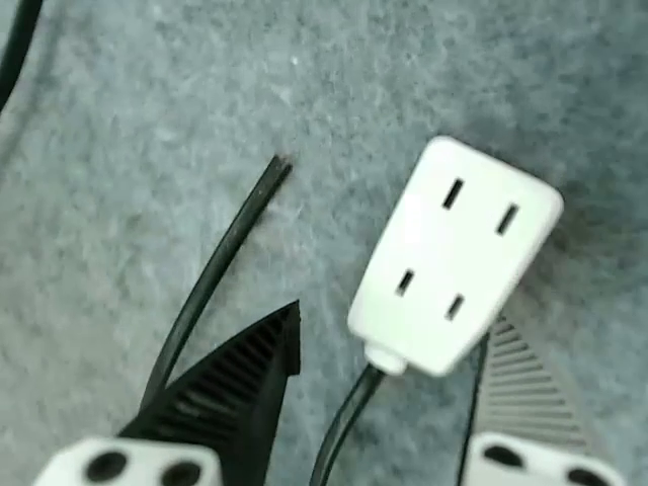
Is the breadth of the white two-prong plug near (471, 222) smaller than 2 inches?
yep
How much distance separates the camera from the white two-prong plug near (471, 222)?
Around 9.7 centimeters.
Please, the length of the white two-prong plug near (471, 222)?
Looks like 5.6 centimeters.
